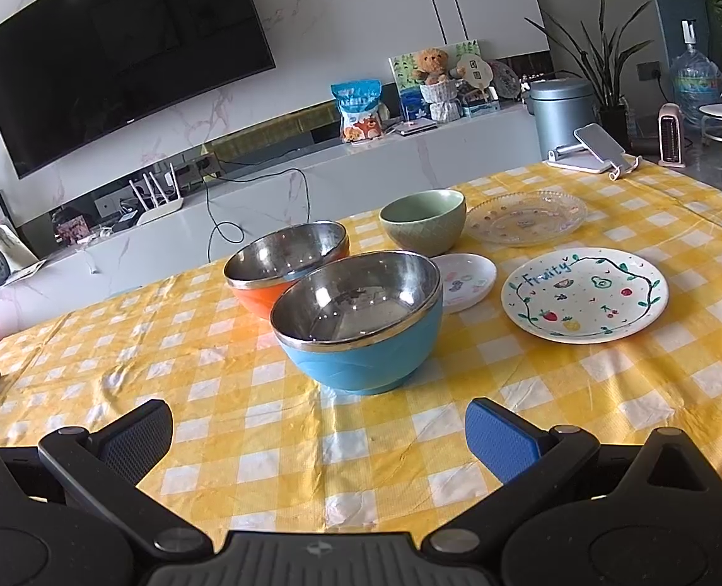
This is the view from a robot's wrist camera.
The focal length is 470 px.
In the real scene, pixel (478,61) and pixel (19,145) are separated by 6 feet, point to point.
Pixel (478,61) is at a depth of 6 feet.
Depth-wise, of pixel (255,252) and pixel (101,133), the nearer is pixel (255,252).
